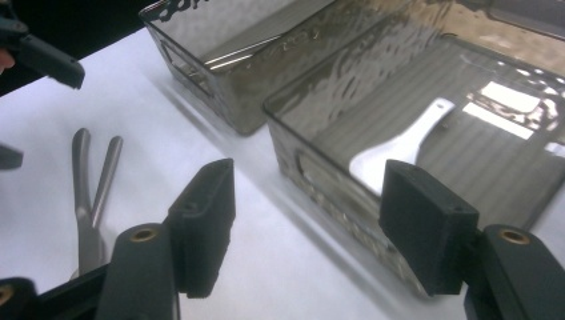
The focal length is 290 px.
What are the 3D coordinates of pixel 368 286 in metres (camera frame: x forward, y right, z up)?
(0.190, 0.057, -0.083)

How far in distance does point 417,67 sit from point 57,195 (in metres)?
0.372

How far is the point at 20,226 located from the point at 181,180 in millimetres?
144

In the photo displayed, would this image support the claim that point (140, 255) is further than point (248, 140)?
No

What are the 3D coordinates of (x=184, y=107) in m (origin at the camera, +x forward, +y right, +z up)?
(0.312, -0.105, 0.057)

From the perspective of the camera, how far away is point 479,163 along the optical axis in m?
0.229

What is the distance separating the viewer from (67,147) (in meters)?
0.298

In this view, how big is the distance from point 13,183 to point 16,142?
60 mm

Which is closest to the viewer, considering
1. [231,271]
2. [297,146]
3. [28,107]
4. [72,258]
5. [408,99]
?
[297,146]

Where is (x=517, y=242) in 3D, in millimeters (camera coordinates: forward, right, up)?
(63, 52, -18)

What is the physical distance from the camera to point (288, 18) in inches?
15.24

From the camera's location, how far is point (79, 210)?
0.247 m

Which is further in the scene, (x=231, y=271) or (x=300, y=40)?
(x=300, y=40)

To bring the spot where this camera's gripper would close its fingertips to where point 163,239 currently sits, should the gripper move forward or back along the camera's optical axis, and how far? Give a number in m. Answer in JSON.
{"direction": "back", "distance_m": 0.048}

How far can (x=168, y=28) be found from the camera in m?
0.313

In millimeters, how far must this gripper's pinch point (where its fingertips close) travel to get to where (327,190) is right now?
82

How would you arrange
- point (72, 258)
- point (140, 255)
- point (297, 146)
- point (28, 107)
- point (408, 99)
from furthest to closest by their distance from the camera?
point (28, 107) → point (408, 99) → point (72, 258) → point (297, 146) → point (140, 255)

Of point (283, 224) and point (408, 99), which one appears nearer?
point (283, 224)

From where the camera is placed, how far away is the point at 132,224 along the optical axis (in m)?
0.239

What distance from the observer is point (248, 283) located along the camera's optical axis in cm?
20.1

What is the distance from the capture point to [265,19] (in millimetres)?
393

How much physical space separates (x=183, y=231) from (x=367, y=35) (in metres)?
0.216

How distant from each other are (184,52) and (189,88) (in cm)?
7.8

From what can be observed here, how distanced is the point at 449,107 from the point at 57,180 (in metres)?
0.366

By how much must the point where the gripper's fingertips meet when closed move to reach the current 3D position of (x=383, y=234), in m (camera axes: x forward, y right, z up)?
(0.056, 0.050, -0.036)

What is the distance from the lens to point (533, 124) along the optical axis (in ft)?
0.799

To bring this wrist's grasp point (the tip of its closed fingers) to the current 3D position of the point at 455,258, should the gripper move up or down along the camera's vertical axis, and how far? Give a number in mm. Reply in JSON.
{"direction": "down", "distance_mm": 18}
